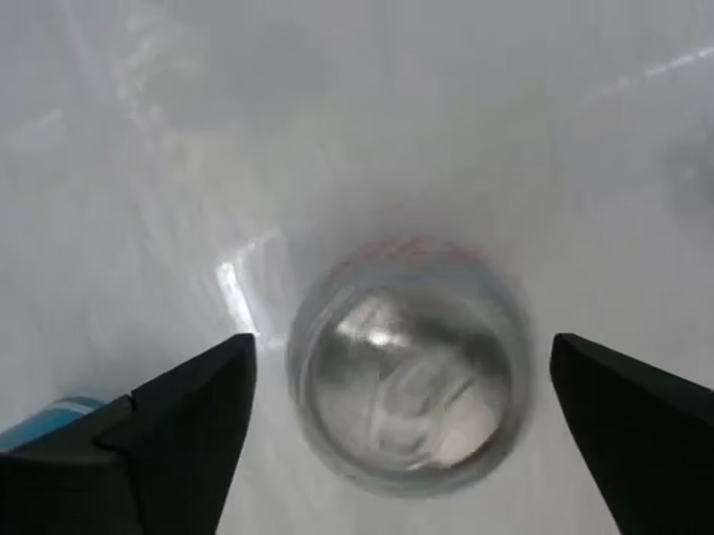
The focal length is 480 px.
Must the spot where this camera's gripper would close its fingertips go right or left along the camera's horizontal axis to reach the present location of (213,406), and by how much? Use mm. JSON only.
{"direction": "left", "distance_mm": 35}

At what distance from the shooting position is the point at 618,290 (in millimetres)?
238

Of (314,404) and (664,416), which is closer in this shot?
(664,416)

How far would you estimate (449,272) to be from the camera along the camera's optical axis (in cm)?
23.6

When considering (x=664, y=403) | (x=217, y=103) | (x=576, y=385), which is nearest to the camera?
(x=664, y=403)

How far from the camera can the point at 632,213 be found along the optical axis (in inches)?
9.25

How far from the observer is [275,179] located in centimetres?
23.2

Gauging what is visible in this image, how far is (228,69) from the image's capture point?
0.744ft

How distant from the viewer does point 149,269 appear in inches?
9.25

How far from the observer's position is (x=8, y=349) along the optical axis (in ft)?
0.78

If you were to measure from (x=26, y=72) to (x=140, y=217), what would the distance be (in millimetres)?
85

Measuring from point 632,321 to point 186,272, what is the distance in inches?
8.81

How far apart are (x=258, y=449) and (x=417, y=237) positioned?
0.446 ft

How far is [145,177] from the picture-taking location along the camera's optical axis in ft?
0.76

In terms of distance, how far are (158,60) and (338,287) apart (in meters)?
0.14

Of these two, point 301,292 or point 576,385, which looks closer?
point 576,385

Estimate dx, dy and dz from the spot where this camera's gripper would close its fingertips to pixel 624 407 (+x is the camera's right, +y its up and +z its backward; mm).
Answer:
(35, -4, 29)

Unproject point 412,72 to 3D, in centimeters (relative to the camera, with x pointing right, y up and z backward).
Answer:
(2.6, 9.3, -22.8)

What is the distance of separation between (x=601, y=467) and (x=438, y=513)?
198 mm

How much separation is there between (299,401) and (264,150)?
4.94 inches

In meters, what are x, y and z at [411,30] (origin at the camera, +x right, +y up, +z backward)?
(0.026, 0.112, -0.226)

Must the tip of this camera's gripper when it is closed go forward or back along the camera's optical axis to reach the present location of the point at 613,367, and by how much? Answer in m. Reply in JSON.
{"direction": "back", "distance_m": 0.024}

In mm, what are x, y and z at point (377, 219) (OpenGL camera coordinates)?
(10, 23, -234)

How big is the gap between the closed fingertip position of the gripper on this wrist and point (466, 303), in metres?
0.13

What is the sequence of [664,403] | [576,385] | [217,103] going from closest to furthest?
[664,403] → [576,385] → [217,103]

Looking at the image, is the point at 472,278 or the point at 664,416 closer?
the point at 664,416

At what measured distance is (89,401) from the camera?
0.24 m
